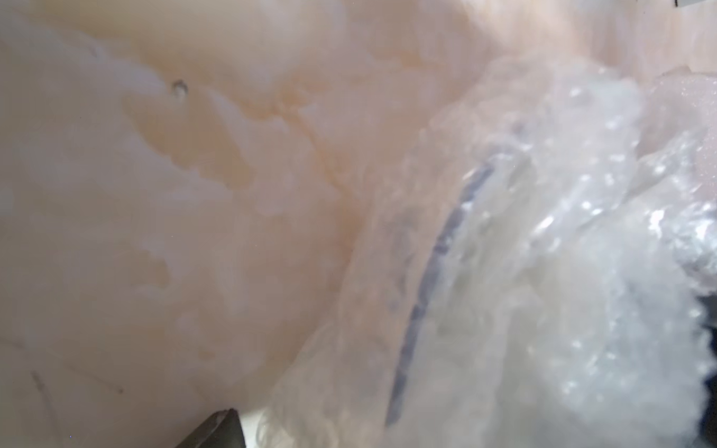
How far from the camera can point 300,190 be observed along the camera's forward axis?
10.2cm

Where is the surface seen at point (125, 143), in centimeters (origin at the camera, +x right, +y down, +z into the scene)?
(-4.8, -1.5, 7.8)

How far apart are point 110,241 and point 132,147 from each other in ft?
0.063

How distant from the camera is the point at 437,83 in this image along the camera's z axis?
12.5 cm

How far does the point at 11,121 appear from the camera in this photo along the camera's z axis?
68mm

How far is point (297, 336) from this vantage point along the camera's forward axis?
10.8 centimetres

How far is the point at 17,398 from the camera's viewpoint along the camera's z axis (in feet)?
0.243

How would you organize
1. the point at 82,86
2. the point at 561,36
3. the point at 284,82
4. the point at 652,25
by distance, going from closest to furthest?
the point at 82,86, the point at 284,82, the point at 561,36, the point at 652,25

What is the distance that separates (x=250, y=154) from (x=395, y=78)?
52 millimetres

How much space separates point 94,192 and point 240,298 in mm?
39

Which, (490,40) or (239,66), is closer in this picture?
(239,66)

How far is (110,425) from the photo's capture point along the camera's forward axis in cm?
8.4

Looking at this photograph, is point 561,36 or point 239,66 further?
point 561,36

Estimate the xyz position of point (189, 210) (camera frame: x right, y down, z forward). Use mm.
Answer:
(-39, -3, 86)

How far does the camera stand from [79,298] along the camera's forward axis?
3.04 inches

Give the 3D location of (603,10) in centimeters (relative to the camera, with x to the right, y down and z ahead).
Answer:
(13.6, -11.1, 19.0)

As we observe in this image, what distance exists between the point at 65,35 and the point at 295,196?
0.176 feet

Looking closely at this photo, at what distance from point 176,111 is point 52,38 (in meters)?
0.021

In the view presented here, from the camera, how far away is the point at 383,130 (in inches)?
4.52

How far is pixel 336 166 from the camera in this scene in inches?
4.21

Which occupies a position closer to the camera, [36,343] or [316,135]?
[36,343]

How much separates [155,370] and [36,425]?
2.1cm

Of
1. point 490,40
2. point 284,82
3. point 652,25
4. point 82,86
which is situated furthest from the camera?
point 652,25
